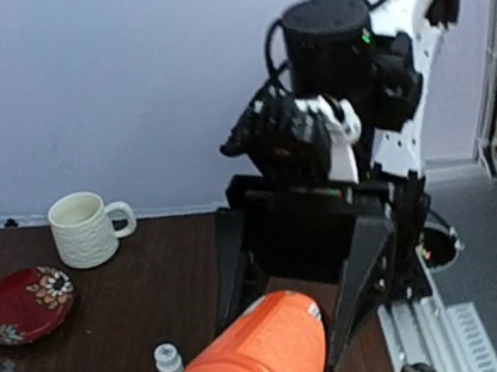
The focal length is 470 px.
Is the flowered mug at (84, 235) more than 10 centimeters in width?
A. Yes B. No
A
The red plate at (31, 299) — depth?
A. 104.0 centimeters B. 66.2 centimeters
B
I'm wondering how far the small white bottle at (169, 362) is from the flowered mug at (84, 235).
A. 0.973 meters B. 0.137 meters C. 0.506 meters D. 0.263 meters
D
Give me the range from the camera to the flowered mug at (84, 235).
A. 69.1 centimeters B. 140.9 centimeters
A
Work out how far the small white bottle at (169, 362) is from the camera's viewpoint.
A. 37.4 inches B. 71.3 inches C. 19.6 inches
C
